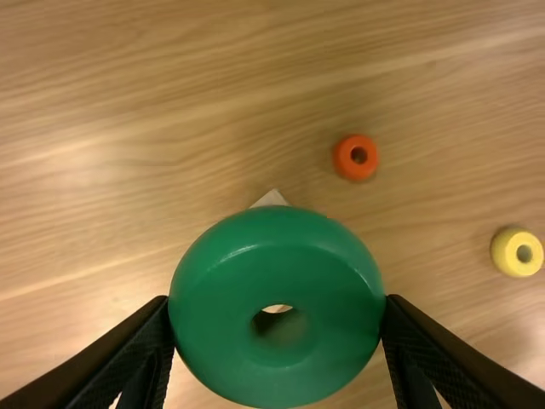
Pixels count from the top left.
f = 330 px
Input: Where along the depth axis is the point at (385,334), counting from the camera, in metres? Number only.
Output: 0.076
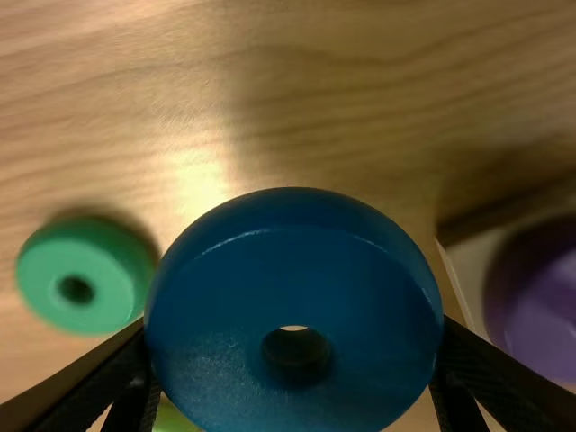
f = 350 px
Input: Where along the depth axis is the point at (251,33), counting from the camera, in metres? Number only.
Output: 0.129
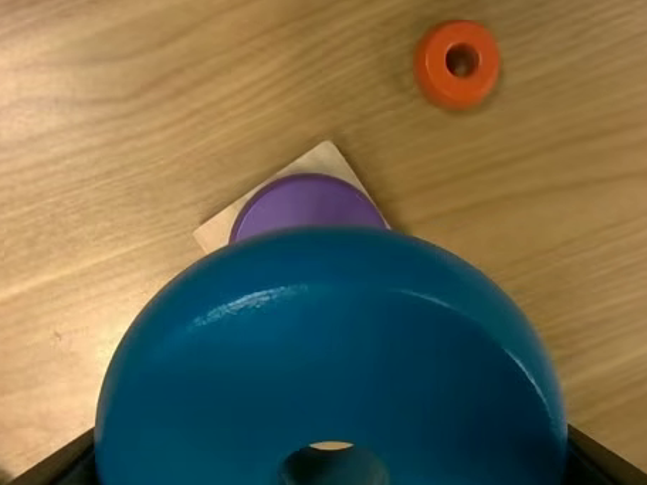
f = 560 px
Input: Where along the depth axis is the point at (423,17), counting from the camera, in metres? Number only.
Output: 0.297
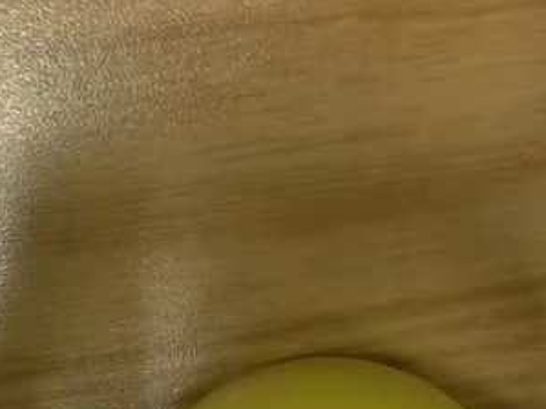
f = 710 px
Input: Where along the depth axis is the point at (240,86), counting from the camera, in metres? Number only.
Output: 0.083
